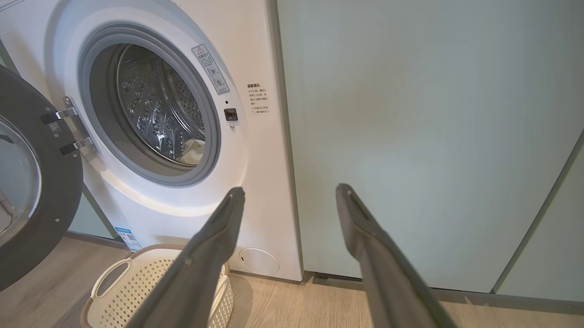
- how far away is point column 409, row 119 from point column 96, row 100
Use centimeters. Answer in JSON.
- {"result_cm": 62.3}
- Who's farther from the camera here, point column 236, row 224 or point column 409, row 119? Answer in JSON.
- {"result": "point column 409, row 119"}
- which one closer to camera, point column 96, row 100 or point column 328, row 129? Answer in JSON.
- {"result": "point column 328, row 129"}
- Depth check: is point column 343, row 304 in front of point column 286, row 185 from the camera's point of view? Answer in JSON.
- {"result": false}
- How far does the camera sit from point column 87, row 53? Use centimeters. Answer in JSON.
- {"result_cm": 40.0}
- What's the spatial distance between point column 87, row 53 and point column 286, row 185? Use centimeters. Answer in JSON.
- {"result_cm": 45.7}
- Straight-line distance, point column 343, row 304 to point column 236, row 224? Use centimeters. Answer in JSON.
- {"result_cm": 59.0}
